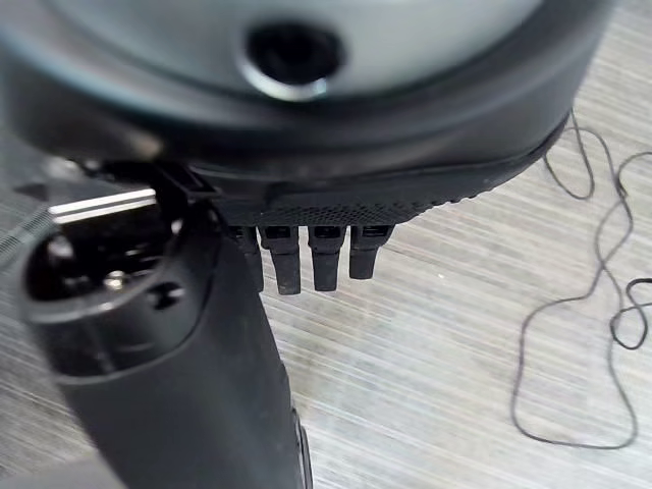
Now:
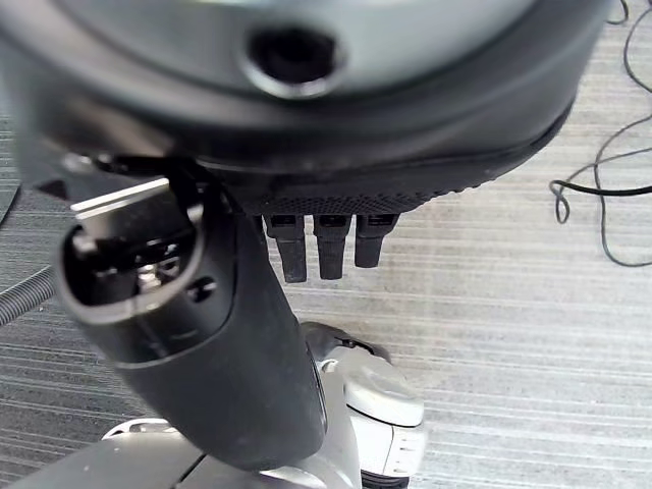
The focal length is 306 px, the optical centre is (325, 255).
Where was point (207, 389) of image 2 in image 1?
on the gripper
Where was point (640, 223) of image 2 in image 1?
[516, 387]
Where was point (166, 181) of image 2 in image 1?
moved
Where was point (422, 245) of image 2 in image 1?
[325, 350]
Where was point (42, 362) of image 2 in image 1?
out of view
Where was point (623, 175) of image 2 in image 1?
[513, 339]
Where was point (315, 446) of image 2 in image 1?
out of view
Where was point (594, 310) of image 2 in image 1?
[457, 457]
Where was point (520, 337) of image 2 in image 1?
[386, 466]
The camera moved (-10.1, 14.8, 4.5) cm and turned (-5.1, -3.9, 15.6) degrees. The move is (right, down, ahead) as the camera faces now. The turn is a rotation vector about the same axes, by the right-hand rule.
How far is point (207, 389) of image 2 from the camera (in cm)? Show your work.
Match in image 1: it moves with the camera, so can't triangulate
Depth ≈ 6.5 cm
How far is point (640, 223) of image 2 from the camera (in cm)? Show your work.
Match in image 1: (516, 387)
Lens distortion: small
With the camera's turn undone = (516, 387) rotated by (5.1, 3.9, -15.6) degrees = (566, 302)
Disparity in y = 302 − 223 = 79 px
Pixels from centre = 302 − 255 = 47 px
Depth = (focal length × move down − pixels from centre × move ahead) ÷ disparity = (306 × 14.8 − 47 × 4.5) ÷ 79 = (4528.8 − 211.5) ÷ 79 = 4317.3 ÷ 79 = 54.6 cm
